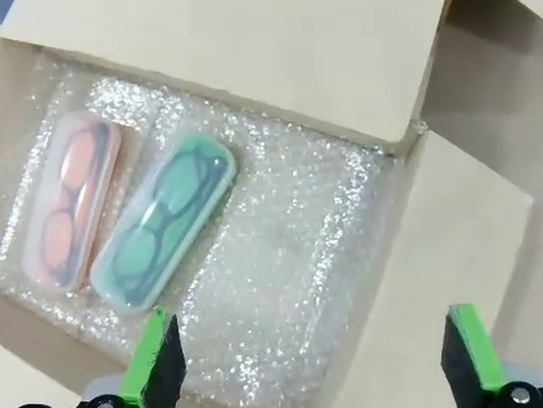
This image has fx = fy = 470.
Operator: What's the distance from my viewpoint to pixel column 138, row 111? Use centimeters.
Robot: roughly 42.4 cm
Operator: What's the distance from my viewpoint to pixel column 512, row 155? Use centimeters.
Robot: roughly 36.0 cm
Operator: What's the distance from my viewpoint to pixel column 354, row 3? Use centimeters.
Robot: roughly 29.9 cm
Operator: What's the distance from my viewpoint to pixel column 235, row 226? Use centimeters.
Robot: roughly 39.7 cm
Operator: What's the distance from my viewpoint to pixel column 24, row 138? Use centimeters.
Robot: roughly 44.7 cm
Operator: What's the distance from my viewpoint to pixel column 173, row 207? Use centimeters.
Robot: roughly 38.5 cm
